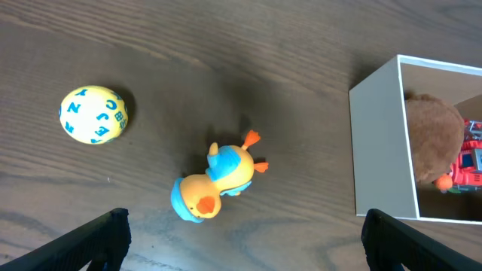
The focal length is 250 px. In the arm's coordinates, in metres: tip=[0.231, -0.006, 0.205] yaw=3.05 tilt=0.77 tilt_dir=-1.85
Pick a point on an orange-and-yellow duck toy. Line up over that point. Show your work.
Orange-and-yellow duck toy: at (199, 189)
Spot straight below the gripper: (213, 214)
Offset right in the picture: about -0.014 m
Offset up in the picture: about 0.025 m
Picture right, in the arm's axes = (cos(yaw), sin(yaw)) = (cos(3.05), sin(3.05)) = (-0.996, 0.091)
Picture up, in the arm's axes = (-sin(yaw), cos(yaw)) = (-0.091, -0.996)
Move = offset right * picture right + offset up * picture up = -0.014 * (-0.996, 0.091) + 0.025 * (-0.091, -0.996) = (0.012, -0.026) m
Goal = tip + move = (0.231, -0.006) + (0.012, -0.026) = (0.243, -0.032) m
Length of the move = sqrt(0.012^2 + (-0.026)^2) = 0.029 m
Already lined up (within 0.02 m)? 0.029 >= 0.02, so no
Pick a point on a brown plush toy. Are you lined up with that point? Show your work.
Brown plush toy: at (434, 119)
Spot straight below the gripper: (213, 214)
Offset right in the picture: about 0.258 m
Offset up in the picture: about 0.111 m
Picture right, in the arm's axes = (cos(yaw), sin(yaw)) = (cos(3.05), sin(3.05)) = (-0.996, 0.091)
Picture up, in the arm's axes = (-sin(yaw), cos(yaw)) = (-0.091, -0.996)
Move = offset right * picture right + offset up * picture up = 0.258 * (-0.996, 0.091) + 0.111 * (-0.091, -0.996) = (-0.267, -0.087) m
Goal = tip + move = (0.231, -0.006) + (-0.267, -0.087) = (-0.036, -0.093) m
Length of the move = sqrt((-0.267)^2 + (-0.087)^2) = 0.281 m
Lined up (within 0.02 m)? 0.281 >= 0.02, so no
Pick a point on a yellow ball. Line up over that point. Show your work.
Yellow ball: at (93, 111)
Spot straight below the gripper: (213, 214)
Offset right in the picture: about -0.127 m
Offset up in the picture: about 0.098 m
Picture right, in the arm's axes = (cos(yaw), sin(yaw)) = (cos(3.05), sin(3.05)) = (-0.996, 0.091)
Picture up, in the arm's axes = (-sin(yaw), cos(yaw)) = (-0.091, -0.996)
Move = offset right * picture right + offset up * picture up = -0.127 * (-0.996, 0.091) + 0.098 * (-0.091, -0.996) = (0.118, -0.109) m
Goal = tip + move = (0.231, -0.006) + (0.118, -0.109) = (0.349, -0.115) m
Length of the move = sqrt(0.118^2 + (-0.109)^2) = 0.161 m
Already lined up (within 0.02 m)? 0.161 >= 0.02, so no
